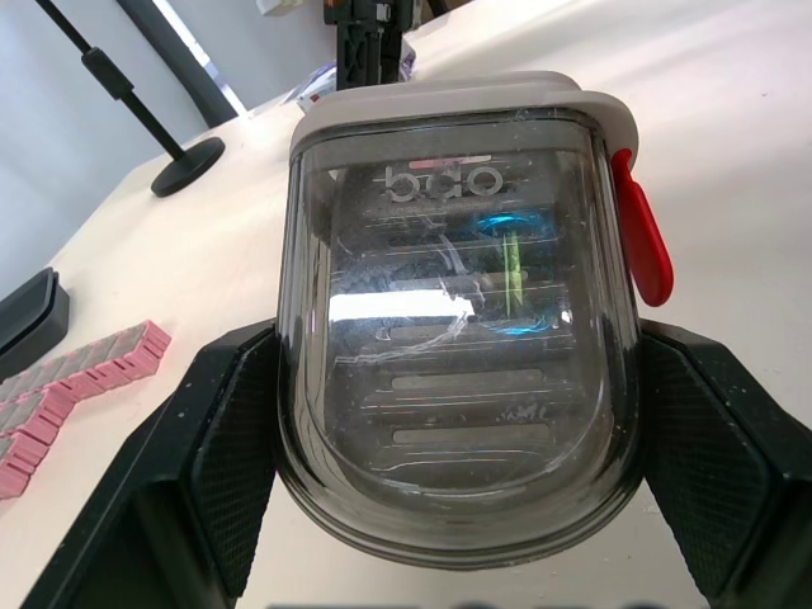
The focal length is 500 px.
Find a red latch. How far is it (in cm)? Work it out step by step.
Pixel: (647, 254)
Edges: (614, 156), (663, 303)
Size in the image = sqrt((663 - 614)**2 + (303 - 156)**2) = 155 px
Real size ~ 3.2 cm
Distance from the camera = focal length * real size / size in the image = 500 * 3.2 / 155 = 10.3 cm
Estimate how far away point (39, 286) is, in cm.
45.4
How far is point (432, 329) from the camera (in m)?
0.090
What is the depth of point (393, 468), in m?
0.082
